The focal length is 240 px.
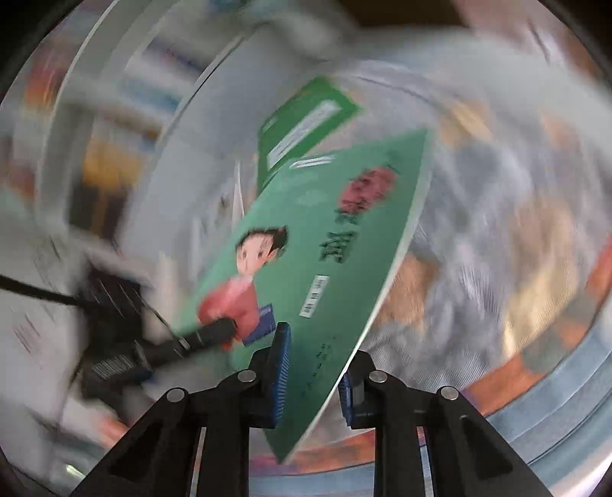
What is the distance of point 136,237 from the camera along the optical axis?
24.76 inches

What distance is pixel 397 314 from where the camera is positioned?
146mm

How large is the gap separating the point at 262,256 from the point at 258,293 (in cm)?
3.5

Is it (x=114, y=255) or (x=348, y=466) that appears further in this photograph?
(x=114, y=255)

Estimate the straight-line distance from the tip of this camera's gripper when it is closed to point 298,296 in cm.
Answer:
2.7

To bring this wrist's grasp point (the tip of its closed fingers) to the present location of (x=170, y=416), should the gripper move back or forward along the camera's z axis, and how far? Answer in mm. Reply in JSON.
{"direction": "back", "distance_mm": 74}

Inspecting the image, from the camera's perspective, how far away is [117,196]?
1.698 ft

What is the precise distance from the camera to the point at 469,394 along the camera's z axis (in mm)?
99

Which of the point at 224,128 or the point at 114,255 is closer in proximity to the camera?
the point at 224,128

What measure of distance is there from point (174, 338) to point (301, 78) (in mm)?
560

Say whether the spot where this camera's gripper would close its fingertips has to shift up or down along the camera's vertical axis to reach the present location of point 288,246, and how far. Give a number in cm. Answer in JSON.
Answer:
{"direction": "up", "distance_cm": 5.4}

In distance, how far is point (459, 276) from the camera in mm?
125

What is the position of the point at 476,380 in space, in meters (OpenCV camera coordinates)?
(0.097, 0.064, 0.099)

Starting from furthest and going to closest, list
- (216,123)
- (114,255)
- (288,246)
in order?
(114,255) > (216,123) > (288,246)

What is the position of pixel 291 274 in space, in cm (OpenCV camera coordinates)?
(-1.2, 0.4, 16.2)

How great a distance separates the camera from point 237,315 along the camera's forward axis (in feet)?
0.572

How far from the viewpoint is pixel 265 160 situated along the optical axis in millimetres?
337

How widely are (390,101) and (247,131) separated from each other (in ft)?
1.360

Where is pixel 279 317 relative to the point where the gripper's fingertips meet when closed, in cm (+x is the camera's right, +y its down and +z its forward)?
(-2.0, -0.6, 1.9)

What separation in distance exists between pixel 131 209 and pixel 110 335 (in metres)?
0.596

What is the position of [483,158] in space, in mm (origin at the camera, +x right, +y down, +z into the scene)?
(130, -82, 124)

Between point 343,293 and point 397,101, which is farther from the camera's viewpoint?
point 397,101

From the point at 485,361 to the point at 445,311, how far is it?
0.137 feet

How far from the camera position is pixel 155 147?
1.522 ft

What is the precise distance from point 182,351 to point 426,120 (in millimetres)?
286

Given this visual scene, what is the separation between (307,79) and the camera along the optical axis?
1.239ft

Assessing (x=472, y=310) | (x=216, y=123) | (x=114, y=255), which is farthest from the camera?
(x=114, y=255)
